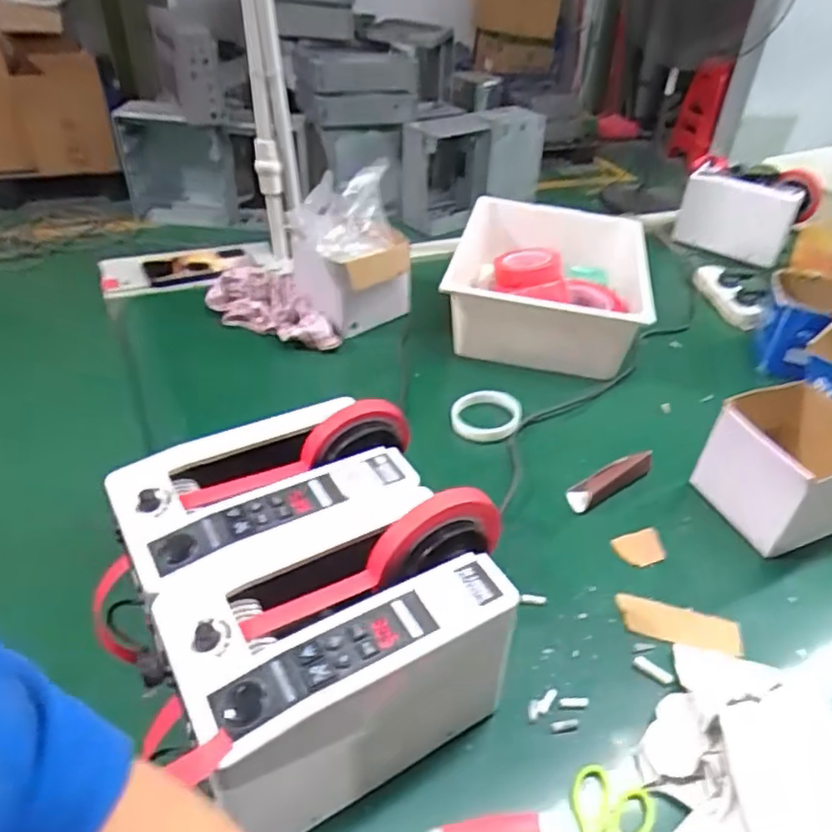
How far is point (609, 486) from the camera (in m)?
0.734
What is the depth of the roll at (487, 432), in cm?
82.3
